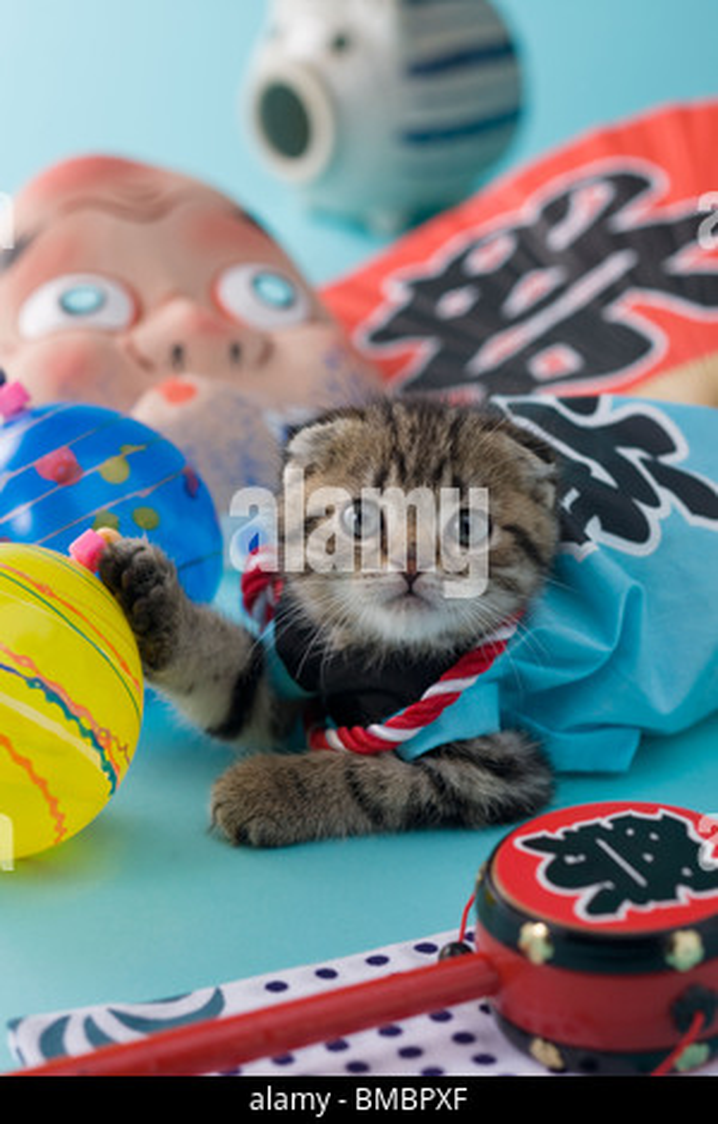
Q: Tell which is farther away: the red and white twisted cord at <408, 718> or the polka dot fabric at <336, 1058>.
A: The red and white twisted cord
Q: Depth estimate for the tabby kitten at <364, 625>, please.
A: About 68.4 cm
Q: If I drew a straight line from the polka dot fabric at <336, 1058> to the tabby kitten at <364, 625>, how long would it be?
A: About 14.0 cm
